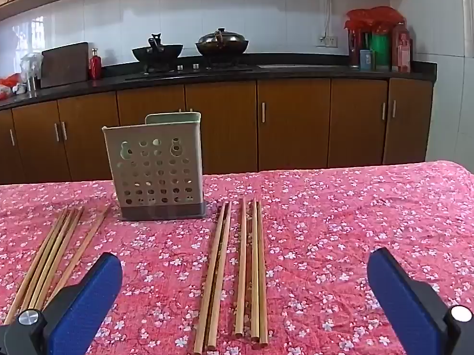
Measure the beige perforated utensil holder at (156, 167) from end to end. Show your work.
True span ≈ 15.6 cm
Opposite edges: (150, 115), (157, 219)
Apparent span = √((157 − 150)² + (219 − 115)²) = 104 px
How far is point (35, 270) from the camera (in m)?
0.289
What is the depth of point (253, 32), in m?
1.963
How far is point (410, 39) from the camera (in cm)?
167.3
